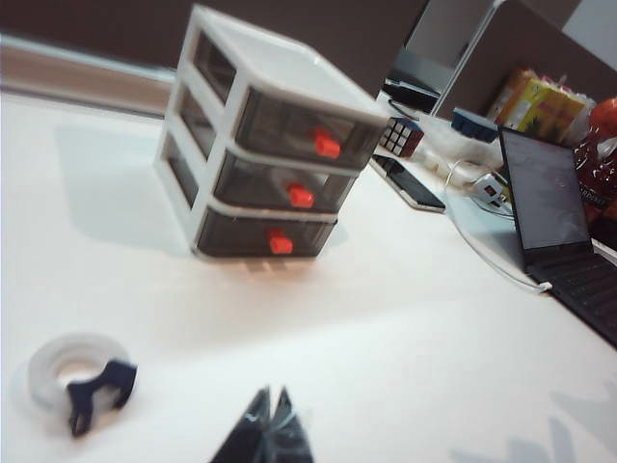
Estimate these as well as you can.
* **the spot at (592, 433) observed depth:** 400 mm
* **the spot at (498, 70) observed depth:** 1135 mm
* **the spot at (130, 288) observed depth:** 317 mm
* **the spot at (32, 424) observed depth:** 219 mm
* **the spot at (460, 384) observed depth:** 382 mm
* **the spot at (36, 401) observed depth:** 229 mm
